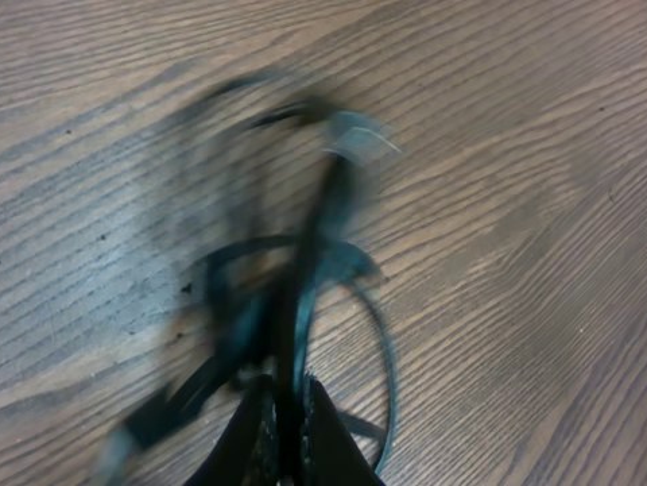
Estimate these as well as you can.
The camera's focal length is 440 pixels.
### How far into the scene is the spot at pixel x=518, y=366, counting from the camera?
Roughly 268mm.

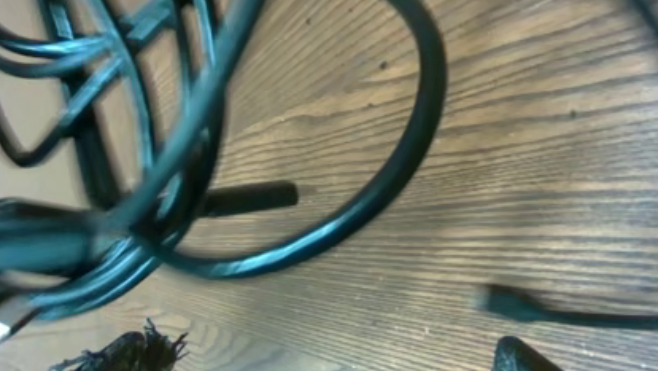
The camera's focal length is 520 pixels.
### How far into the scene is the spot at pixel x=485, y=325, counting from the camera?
Roughly 224mm.

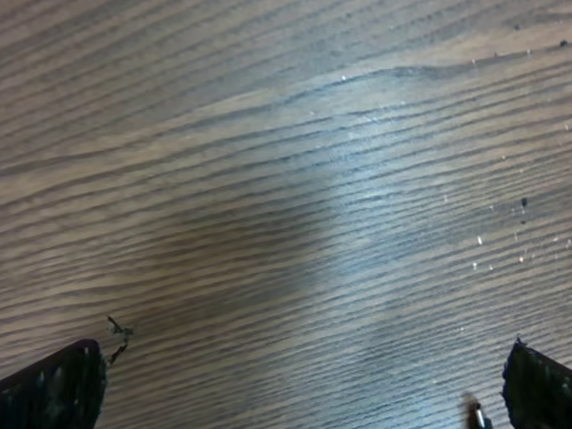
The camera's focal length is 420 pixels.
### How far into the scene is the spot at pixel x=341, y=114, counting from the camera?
Roughly 169mm.

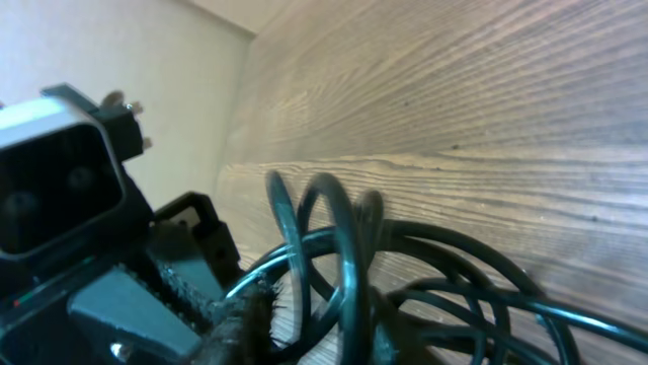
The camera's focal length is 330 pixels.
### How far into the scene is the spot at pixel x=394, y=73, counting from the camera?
Roughly 361mm.

